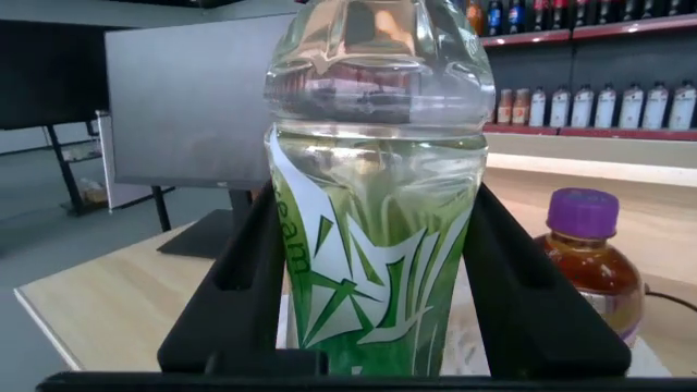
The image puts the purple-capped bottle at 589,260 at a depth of 0.161 m.
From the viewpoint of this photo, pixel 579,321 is 0.071 m away.
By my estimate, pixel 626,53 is 1.609 m from the camera.
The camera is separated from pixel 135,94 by 0.659 m.
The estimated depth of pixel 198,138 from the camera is 0.637 m.
